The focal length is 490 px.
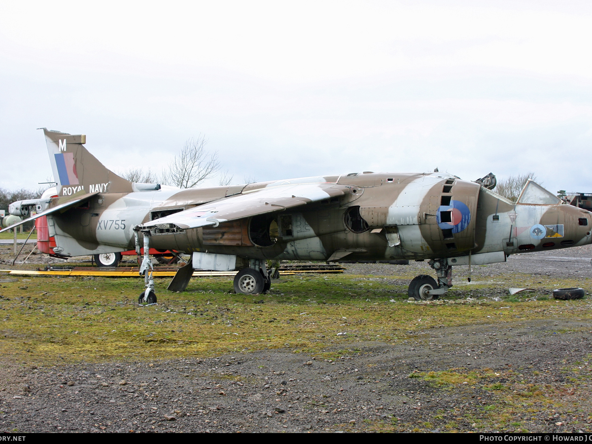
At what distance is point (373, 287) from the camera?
1590 centimetres

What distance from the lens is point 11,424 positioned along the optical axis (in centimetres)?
417

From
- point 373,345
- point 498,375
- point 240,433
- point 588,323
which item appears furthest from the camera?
point 588,323

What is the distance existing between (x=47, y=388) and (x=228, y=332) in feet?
12.6

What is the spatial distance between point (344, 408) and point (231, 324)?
5.17 meters

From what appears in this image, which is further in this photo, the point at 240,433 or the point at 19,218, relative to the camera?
the point at 19,218

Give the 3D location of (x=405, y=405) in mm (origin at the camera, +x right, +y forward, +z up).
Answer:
(1057, 4702, -1768)

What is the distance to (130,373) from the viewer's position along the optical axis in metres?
5.82

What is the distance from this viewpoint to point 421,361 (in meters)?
6.23

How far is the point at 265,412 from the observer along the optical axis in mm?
4556

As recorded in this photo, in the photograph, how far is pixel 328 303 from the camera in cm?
1241

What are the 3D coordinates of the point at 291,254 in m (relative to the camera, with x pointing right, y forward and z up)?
(-0.14, 13.73, -0.91)

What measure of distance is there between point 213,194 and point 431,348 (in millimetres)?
9872

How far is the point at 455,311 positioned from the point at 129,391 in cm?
748

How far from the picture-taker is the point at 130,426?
13.8ft

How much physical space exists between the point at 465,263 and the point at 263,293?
5.69m

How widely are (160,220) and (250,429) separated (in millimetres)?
8287

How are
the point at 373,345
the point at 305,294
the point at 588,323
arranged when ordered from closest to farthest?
1. the point at 373,345
2. the point at 588,323
3. the point at 305,294

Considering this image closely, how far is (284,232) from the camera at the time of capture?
13.5 metres

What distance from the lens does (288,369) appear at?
603 cm

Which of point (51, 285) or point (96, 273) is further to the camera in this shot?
point (96, 273)

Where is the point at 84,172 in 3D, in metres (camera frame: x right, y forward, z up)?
(-7.62, 17.46, 1.78)
